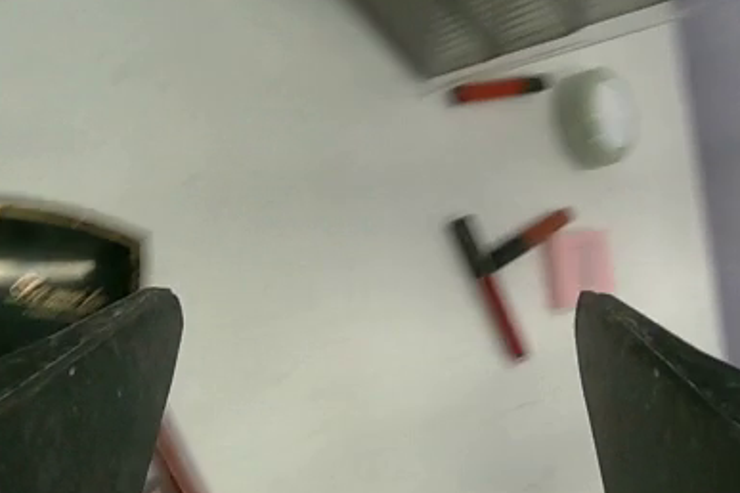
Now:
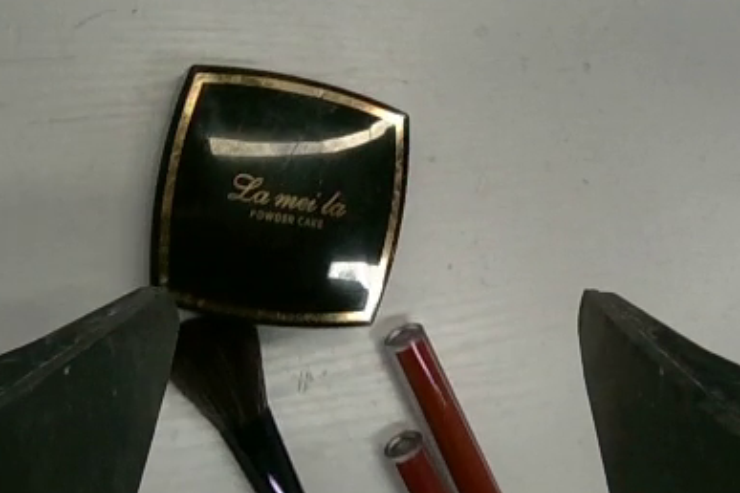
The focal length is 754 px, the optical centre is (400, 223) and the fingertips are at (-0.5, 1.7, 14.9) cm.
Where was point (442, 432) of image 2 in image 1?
[177, 474]
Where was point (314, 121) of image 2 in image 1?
[73, 244]
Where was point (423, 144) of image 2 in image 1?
[151, 262]
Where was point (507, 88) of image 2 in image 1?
[212, 221]
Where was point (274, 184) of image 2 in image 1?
[43, 290]
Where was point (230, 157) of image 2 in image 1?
[11, 268]
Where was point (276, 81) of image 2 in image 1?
[44, 213]
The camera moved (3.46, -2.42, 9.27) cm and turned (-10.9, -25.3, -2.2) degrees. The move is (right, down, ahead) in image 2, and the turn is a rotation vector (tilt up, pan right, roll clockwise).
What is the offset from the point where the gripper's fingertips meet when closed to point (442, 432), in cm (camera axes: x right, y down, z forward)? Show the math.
Match in image 1: (177, 474)
Lens distortion: small
With the camera's turn undone = (177, 474) rotated by (10.9, 25.3, 2.2) degrees = (514, 313)
Parallax in y = 313 - 432 = -119 px
Pixels from centre = 313 - 223 = 90 px
Depth = (focal length * move down - pixels from centre * move ahead) / parallax = (754 * (-2.42) - 90 * 9.27) / (-119) = (-1824.68 - 834.3) / (-119) = -2658.98 / (-119) = 22.3 cm
Right of the camera = (x - centre x) * depth / focal length = (442 - 400) * 22.3 / 754 = 1.2 cm
Down from the camera = (y - centre y) * depth / focal length = (432 - 223) * 22.3 / 754 = 6.2 cm
Offset = (right, down, depth) - fingertips = (1.2, 6.2, 22.3) - (-0.5, 1.7, 14.9) = (1.7, 4.5, 7.4) cm
If I closed now, would that point be between the fingertips? no
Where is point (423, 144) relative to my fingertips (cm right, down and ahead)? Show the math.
Match in image 1: (151, 262)
Lens distortion: small
With the camera's turn undone = (151, 262) rotated by (10.9, 25.3, 2.2) degrees = (495, 114)
Parallax in x = 495 - 423 = 72 px
Pixels from centre = 495 - 400 = 95 px
Depth = (focal length * move right - pixels from centre * move ahead) / parallax = (754 * 3.46 - 95 * 9.27) / 72 = (2608.84 - 880.65) / 72 = 1728.19 / 72 = 24.0 cm
Right of the camera = (x - centre x) * depth / focal length = (423 - 400) * 24.0 / 754 = 0.7 cm
Down from the camera = (y - centre y) * depth / focal length = (144 - 223) * 24.0 / 754 = -2.5 cm
Offset = (right, down, depth) - fingertips = (0.7, -2.5, 24.0) - (-0.5, 1.7, 14.9) = (1.2, -4.2, 9.1) cm
If I closed now, would that point be between the fingertips? no
